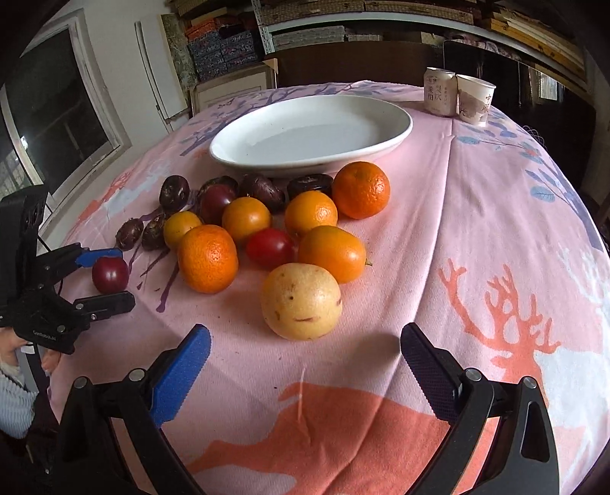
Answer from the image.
In the real scene, the spot at pixel (303, 256) and the spot at pixel (328, 131) are separated by 234 millimeters, point to point.
Of the spot at pixel (423, 357) and the spot at pixel (328, 131), the lower depth value goes to the spot at pixel (423, 357).
Between the spot at pixel (398, 89) and the spot at pixel (442, 324), the one that lies farther from the camera is the spot at pixel (398, 89).
From where the picture was taken, the spot at pixel (307, 384) is about 108 millimeters away.
Looking through the camera, the spot at pixel (459, 247) is about 142 millimeters away.
